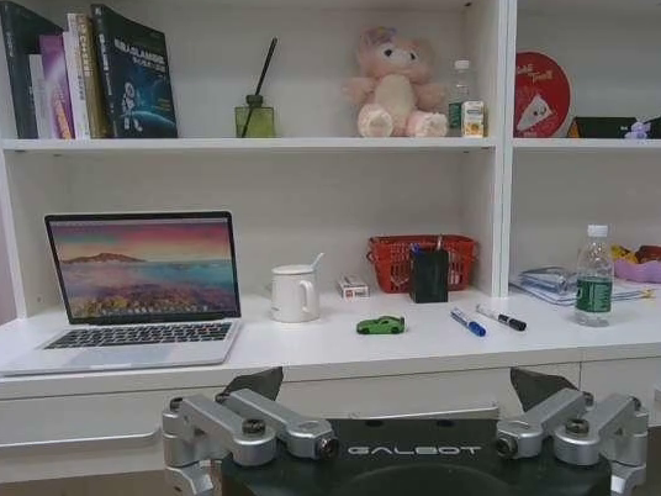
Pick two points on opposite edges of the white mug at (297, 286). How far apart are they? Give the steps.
Physical size ≈ 10.8 cm
Edge pixels: (297, 264), (297, 322)
Size in the image = 322 − 264 = 58 px
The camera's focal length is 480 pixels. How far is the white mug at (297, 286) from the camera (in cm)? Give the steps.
Distance from the camera = focal length × physical size ÷ size in the image = 480 × 10.8 ÷ 58 = 89.4 cm
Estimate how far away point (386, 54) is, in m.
1.099
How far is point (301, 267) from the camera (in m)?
0.932
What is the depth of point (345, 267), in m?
1.262
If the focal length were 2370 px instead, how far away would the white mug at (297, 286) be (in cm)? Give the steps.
Distance from the camera = focal length × physical size ÷ size in the image = 2370 × 10.8 ÷ 58 = 441.3 cm
